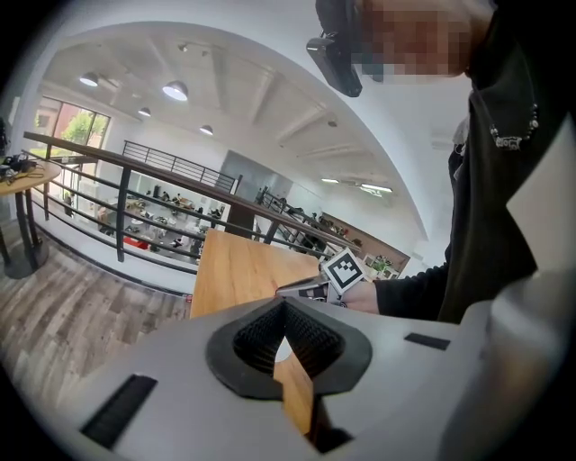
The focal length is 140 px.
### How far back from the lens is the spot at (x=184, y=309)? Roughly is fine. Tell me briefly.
Roughly 87cm from the viewpoint.

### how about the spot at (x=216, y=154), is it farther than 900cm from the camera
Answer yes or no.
no

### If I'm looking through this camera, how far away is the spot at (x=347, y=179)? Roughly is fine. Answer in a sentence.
It's about 484cm away.

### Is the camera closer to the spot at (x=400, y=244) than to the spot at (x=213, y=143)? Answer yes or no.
yes

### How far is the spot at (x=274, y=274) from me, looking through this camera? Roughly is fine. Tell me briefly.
Maybe 73cm.

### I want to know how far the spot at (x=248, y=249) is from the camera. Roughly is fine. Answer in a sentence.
I'd estimate 83cm.

